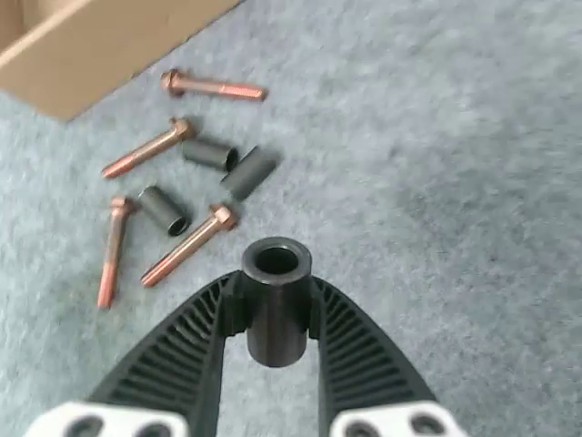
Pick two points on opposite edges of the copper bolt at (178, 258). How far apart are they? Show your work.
Real span ~ 7.4 cm
Endpoints: (151, 286), (229, 208)
Span in pixels = sqrt((229 - 151)**2 + (286 - 208)**2) = 110 px
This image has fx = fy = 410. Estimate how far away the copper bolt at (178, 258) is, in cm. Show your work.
Depth = focal length * real span / span in pixels = 410 * 7.4 / 110 = 27.6 cm
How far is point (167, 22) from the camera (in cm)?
28.1
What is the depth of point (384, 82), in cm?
26.1
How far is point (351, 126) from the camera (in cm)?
26.0
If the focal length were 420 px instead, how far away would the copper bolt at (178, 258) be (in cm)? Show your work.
Depth = focal length * real span / span in pixels = 420 * 7.4 / 110 = 28.3 cm
